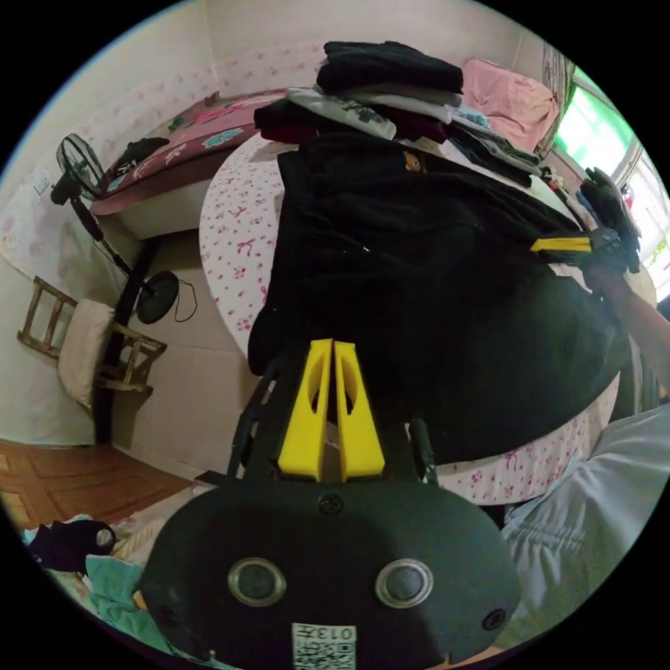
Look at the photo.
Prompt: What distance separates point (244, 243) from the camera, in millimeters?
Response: Roughly 263mm from the viewpoint.

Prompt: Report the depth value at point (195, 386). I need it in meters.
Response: It's about 0.991m away.

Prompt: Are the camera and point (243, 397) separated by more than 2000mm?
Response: No.

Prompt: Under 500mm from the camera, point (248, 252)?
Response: Yes.

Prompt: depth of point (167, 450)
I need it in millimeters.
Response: That's 866mm.

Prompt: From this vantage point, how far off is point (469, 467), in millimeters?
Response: It's 176mm away.

